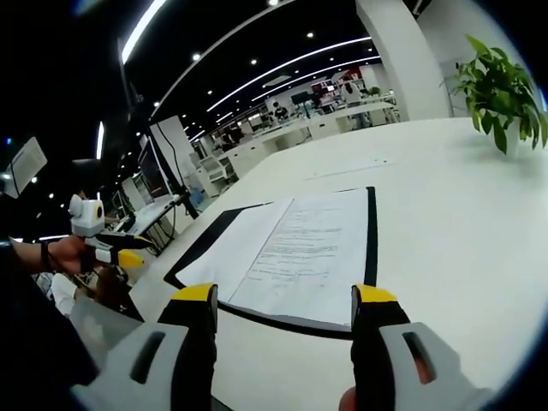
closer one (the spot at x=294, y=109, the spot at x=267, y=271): The spot at x=267, y=271.
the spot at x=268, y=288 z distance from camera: 0.24 m.
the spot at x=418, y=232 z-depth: 0.21 m.
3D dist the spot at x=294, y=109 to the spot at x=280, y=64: 1.66 m.
